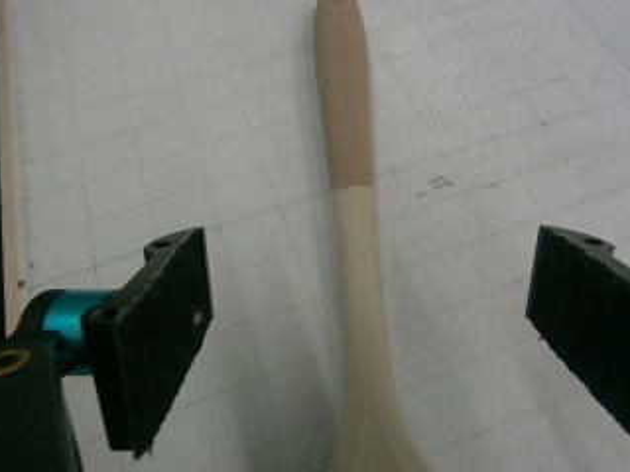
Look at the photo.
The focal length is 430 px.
Q: Of the two, point 378,419 and the pale wooden spoon located at 347,197, which one is farther back?
1: the pale wooden spoon located at 347,197 2: point 378,419
A: 1
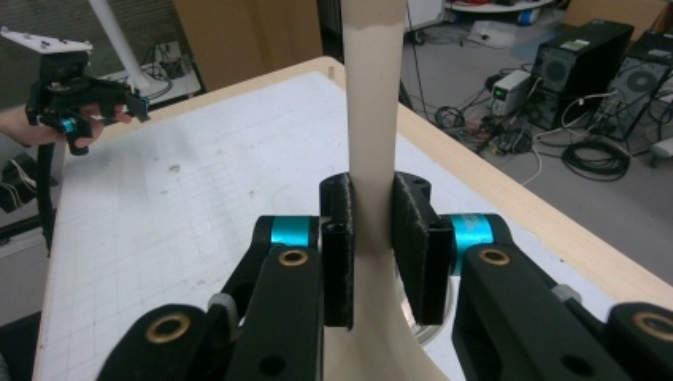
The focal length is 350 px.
Q: Of the two, point 629,116 and the pale handle located at 370,119, which one is farther back?
1: point 629,116 2: the pale handle located at 370,119
A: 1
